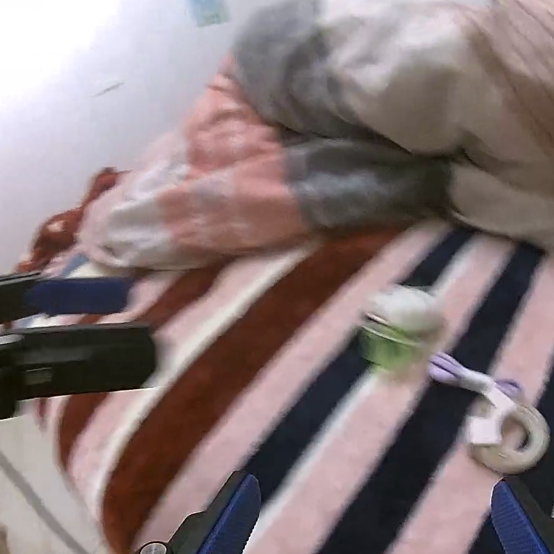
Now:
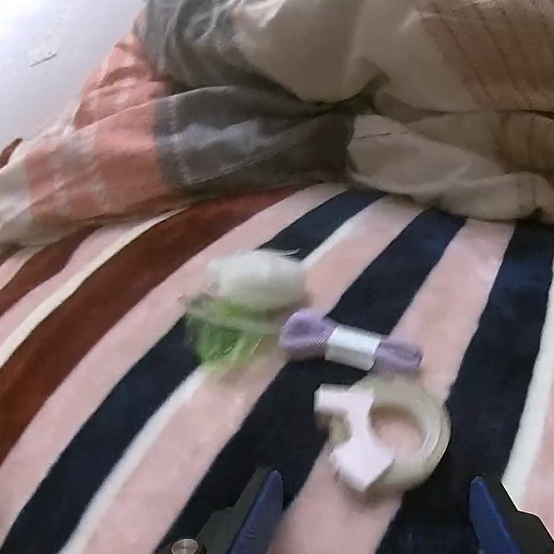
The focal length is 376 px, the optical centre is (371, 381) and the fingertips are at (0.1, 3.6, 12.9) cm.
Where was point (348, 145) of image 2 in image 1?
[447, 188]
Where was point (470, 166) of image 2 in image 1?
[547, 209]
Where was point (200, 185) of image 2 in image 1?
[333, 225]
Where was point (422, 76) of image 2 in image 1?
[505, 138]
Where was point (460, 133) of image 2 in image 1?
[536, 178]
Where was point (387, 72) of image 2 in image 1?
[477, 134]
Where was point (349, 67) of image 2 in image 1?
[447, 130]
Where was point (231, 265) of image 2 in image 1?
[393, 301]
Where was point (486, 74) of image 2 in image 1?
out of view
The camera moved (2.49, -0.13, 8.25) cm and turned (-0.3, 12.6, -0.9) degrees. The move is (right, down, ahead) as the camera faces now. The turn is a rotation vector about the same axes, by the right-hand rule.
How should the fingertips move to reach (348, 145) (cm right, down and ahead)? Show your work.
Match in image 1: (447, 188)
Lens distortion: too large to triangulate
Depth ≈ 25.9 cm
Right of the camera ≈ -1.9 cm
Down from the camera ≈ -19.1 cm
Offset = (right, down, depth) - fingertips = (-1.9, -19.1, 25.9) - (0.1, 3.6, 12.9) = (-2.0, -22.7, 13.0) cm
Would closing now pinch that exact spot? no
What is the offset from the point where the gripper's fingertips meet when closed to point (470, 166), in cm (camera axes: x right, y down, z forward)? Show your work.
Match in image 1: (547, 209)
Lens distortion: noticeable, but triangulation still works here
With the camera's turn undone = (547, 209) rotated by (0.3, -12.6, 0.9) degrees = (457, 221)
Shift in y = 221 - 166 = 55 px
Pixels from centre = 221 - 381 = -160 px
Depth = (focal length * move down - pixels from centre * move ahead) / shift = (376 * (-0.13) - (-160) * 8.25) / 55 = (-48.88 - (-1320)) / 55 = 1271.12 / 55 = 23.1 cm
Right of the camera ≈ 7.1 cm
Down from the camera ≈ -15.4 cm
Offset = (right, down, depth) - fingertips = (7.1, -15.4, 23.1) - (0.1, 3.6, 12.9) = (7.0, -19.0, 10.2) cm
Would closing now pinch that exact spot? no
